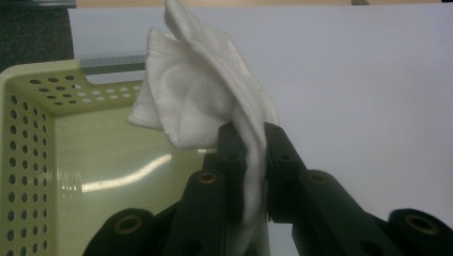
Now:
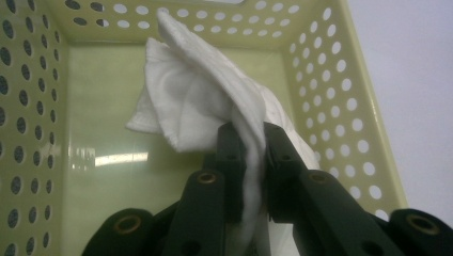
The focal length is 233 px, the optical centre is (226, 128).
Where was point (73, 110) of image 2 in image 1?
[59, 161]
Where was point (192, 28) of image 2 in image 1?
[134, 95]
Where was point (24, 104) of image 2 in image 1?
[25, 167]
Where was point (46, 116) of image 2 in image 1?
[40, 170]
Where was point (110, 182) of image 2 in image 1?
[86, 206]
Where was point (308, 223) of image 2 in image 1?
on the gripper
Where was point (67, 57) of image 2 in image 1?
[53, 126]
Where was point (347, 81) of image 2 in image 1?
hidden
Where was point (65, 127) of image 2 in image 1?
[55, 173]
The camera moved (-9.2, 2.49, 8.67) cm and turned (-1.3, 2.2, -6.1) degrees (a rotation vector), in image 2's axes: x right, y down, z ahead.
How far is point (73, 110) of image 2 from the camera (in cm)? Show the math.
Same point in image 1: (59, 161)
Lens distortion: small
With the camera's turn undone = (59, 161) rotated by (1.3, -2.2, 6.1) degrees = (43, 138)
Shift in x = 43 - 73 = -30 px
Pixels from centre = 43 - 226 = -183 px
Depth = (focal length * move right - pixels from centre * move ahead) / shift = (233 * (-9.2) - (-183) * 8.67) / (-30) = (-2143.6 - (-1586.61)) / (-30) = -556.99 / (-30) = 18.6 cm
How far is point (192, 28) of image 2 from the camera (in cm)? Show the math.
Same point in image 1: (134, 95)
Lens distortion: small
With the camera's turn undone = (134, 95) rotated by (1.3, -2.2, 6.1) degrees = (128, 79)
Shift in x = 128 - 192 = -64 px
Pixels from centre = 128 - 226 = -98 px
Depth = (focal length * move right - pixels from centre * move ahead) / shift = (233 * (-9.2) - (-98) * 8.67) / (-64) = (-2143.6 - (-849.66)) / (-64) = -1293.94 / (-64) = 20.2 cm
